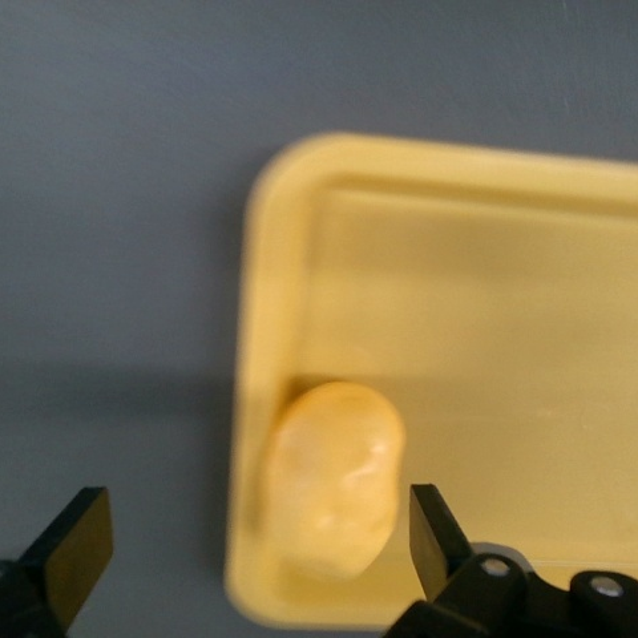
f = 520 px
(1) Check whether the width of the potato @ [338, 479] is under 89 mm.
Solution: yes
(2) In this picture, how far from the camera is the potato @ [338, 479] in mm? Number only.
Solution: 234
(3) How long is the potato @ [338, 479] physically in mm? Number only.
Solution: 98
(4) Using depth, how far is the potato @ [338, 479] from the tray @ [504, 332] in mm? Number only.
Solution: 112
